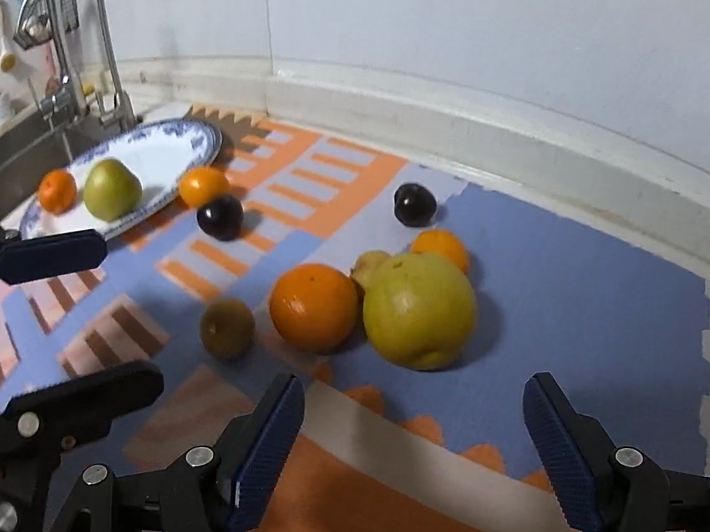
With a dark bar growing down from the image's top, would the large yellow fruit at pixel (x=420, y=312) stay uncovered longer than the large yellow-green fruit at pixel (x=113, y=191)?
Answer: yes
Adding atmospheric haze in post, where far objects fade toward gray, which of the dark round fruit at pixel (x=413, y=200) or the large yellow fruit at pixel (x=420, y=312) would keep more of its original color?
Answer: the large yellow fruit
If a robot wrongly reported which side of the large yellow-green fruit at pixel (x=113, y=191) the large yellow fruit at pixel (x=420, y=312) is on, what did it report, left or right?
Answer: left
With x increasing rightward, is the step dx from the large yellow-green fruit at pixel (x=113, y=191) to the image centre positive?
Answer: yes
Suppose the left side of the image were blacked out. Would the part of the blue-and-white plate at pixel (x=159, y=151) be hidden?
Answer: yes
